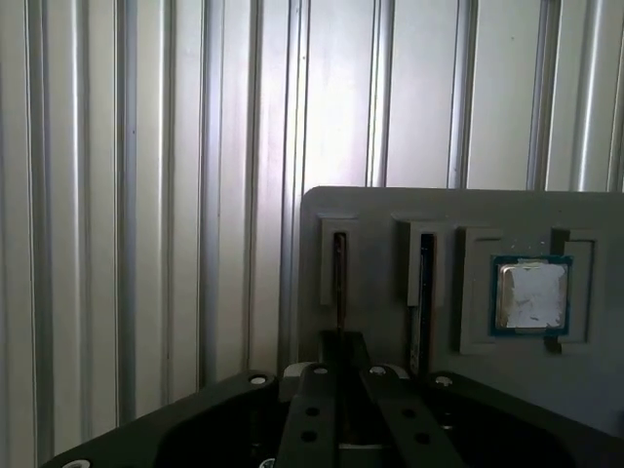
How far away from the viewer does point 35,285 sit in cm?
18.3

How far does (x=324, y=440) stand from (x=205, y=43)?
0.17m

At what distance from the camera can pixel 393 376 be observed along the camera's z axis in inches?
4.51

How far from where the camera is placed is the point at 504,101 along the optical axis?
0.18m

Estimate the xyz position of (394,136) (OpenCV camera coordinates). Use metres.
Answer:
(0.038, -0.048, 0.181)

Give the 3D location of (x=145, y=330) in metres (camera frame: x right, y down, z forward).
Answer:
(-0.081, 0.044, 0.186)

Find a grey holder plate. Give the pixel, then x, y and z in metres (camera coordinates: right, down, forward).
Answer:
(390, 209), at (0.035, -0.013, 0.175)

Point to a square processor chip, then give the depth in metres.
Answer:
(532, 295), 0.168 metres

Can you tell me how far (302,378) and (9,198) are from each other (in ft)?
0.54

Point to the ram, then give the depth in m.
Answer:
[338,279], 0.170 m

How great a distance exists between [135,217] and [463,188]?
15.7cm

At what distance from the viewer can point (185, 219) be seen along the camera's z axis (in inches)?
7.19

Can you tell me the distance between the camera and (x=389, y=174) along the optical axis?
0.597 ft

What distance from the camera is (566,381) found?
0.604ft

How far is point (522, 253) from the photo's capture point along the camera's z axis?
6.86 inches

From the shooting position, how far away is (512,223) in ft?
0.58

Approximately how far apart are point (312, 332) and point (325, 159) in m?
0.08
